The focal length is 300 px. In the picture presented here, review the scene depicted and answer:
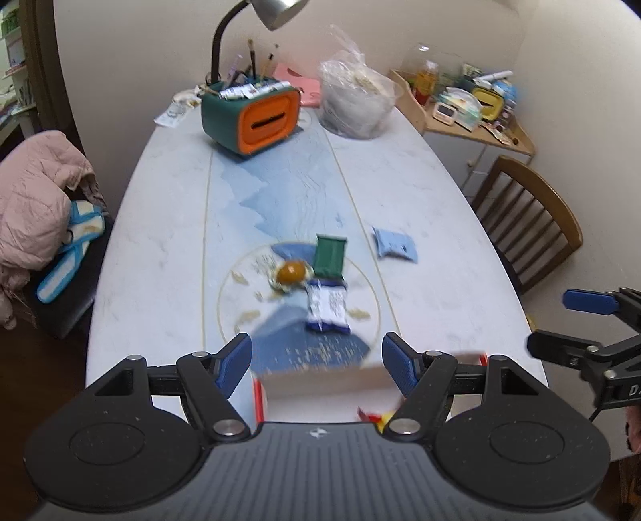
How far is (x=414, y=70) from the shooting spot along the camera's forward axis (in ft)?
2.870

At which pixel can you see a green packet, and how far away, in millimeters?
(329, 257), 502 millimeters

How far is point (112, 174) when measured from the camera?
3.502 ft

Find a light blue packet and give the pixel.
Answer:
(395, 245)

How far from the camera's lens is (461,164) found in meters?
0.979

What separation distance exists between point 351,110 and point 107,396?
77.3cm

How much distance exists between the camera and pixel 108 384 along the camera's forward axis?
0.232 ft

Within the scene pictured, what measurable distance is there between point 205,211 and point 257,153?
0.212 meters

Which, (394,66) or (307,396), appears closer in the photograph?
(307,396)

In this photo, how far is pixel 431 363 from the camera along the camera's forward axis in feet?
0.316

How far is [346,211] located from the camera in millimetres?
587

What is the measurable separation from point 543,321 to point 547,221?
0.436 meters

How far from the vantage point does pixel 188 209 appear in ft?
1.730

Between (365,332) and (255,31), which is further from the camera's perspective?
(255,31)

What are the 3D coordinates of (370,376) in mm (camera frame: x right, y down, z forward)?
(62, 126, 330)

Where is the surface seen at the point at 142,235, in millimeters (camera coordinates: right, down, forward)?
(-317, -60, 478)

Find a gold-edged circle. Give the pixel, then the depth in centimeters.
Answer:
(224, 289), 44.7 centimeters

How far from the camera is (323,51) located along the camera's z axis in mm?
864

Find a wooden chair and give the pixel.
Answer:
(525, 217)

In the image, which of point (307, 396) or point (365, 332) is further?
point (365, 332)

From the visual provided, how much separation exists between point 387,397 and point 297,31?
107.2 centimetres

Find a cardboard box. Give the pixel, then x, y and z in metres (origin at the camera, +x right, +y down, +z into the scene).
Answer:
(321, 383), at (0.004, 0.131, 0.324)

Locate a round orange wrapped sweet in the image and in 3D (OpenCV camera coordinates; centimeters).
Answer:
(291, 273), at (-3.9, 0.8, 45.0)
